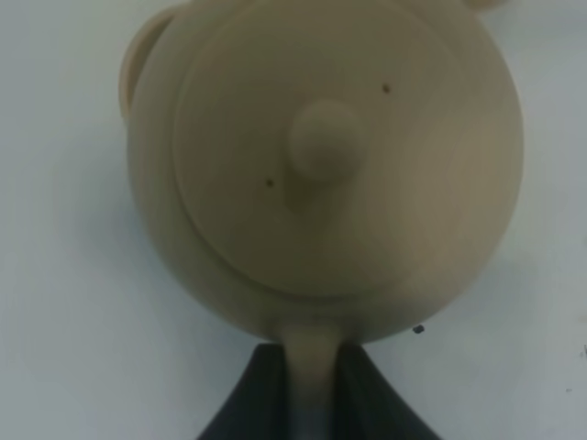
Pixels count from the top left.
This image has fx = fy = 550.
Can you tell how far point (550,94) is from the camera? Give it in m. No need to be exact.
Approximately 0.21 meters.
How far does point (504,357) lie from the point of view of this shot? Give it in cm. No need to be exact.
Roughly 22 centimeters.
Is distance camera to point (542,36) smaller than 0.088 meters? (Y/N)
N
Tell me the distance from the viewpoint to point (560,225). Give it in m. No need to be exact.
Its depth is about 0.21 meters.
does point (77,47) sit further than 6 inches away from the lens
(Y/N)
Y
